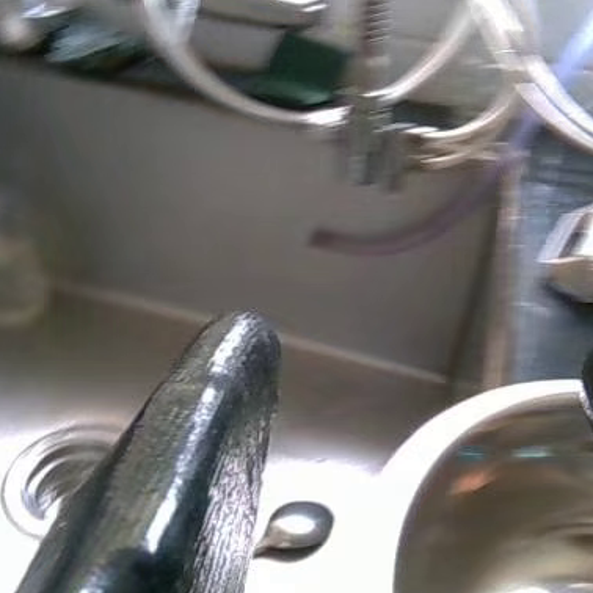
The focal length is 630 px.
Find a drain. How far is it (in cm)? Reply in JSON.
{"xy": [57, 462], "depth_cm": 50.6}
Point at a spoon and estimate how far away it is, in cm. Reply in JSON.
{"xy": [298, 527], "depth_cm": 47.5}
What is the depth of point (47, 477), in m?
0.50
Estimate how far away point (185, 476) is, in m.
0.06
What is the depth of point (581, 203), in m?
0.40
